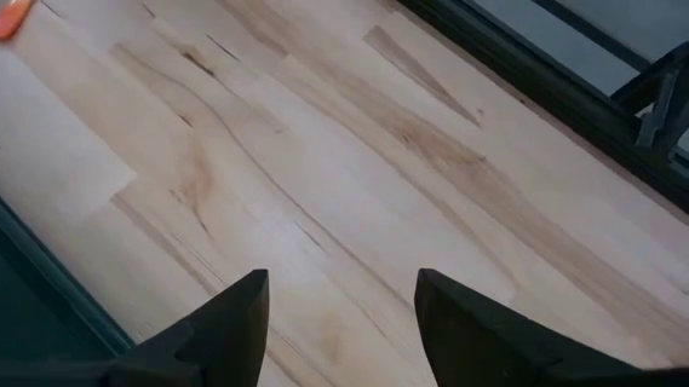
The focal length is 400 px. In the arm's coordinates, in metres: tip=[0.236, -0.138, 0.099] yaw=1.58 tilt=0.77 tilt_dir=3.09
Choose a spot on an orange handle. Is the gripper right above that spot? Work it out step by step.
Orange handle: at (1, 26)
Spot straight below the gripper: (314, 338)
Offset right in the image ~ -0.208 m
Offset up in the image ~ 0.194 m
Image right, in the arm's axes = (cos(yaw), sin(yaw)) = (cos(1.58), sin(1.58)) = (-0.009, 1.000)
Image up, in the arm's axes = (-sin(yaw), cos(yaw)) = (-1.000, -0.009)
Move = offset right * image right + offset up * image up = -0.208 * (-0.009, 1.000) + 0.194 * (-1.000, -0.009) = (-0.192, -0.210) m
Target = tip + move = (0.236, -0.138) + (-0.192, -0.210) = (0.044, -0.348) m
Length of the move = sqrt((-0.192)**2 + (-0.210)**2) = 0.285 m
Lined up (within 0.02 m)? 0.285 >= 0.02, so no
